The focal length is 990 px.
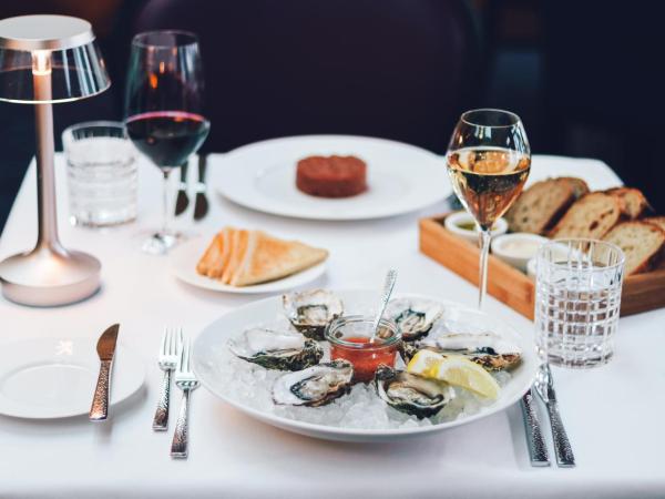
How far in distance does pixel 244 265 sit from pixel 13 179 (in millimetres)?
3008

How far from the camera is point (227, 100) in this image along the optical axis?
2.62 metres

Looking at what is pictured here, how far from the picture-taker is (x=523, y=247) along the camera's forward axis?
153 cm

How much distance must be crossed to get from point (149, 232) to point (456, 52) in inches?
44.4

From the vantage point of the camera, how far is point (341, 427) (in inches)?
39.8

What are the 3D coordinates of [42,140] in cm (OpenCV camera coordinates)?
(-41, -15, 140)

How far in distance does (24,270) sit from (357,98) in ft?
4.45

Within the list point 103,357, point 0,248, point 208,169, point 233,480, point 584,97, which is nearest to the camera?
point 233,480

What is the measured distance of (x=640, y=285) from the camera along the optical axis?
4.53ft

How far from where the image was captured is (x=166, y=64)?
1.56 m

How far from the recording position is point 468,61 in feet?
8.23

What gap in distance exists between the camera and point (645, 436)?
1.09 metres

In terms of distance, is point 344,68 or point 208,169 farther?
point 344,68

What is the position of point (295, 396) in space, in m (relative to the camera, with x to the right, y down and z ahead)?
(-0.04, 0.15, 1.03)

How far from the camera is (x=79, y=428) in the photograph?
1081mm

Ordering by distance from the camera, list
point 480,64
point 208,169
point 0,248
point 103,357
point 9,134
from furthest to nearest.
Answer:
point 9,134
point 480,64
point 208,169
point 0,248
point 103,357

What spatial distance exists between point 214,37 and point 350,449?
1692 millimetres

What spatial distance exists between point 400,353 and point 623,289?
0.41 m

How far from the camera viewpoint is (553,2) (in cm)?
385

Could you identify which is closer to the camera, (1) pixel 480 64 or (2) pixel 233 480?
(2) pixel 233 480

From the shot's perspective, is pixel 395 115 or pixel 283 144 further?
pixel 395 115

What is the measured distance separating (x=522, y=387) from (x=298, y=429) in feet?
0.82

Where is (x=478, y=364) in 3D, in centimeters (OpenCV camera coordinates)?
(16, 13, 110)
